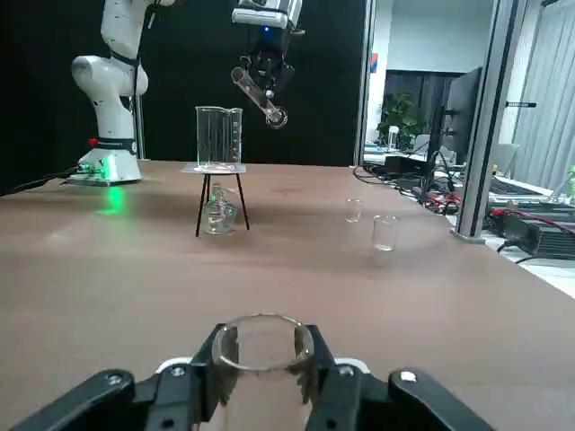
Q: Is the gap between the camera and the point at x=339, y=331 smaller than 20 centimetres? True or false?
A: False
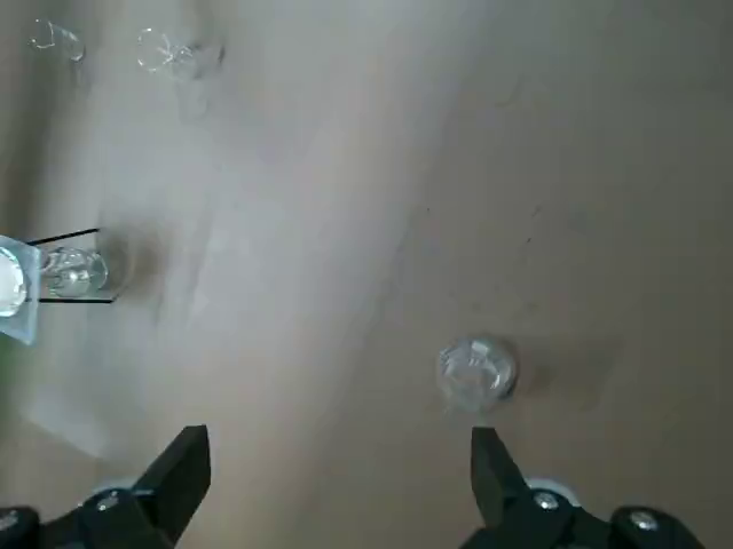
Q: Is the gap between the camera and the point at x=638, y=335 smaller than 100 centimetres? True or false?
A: True
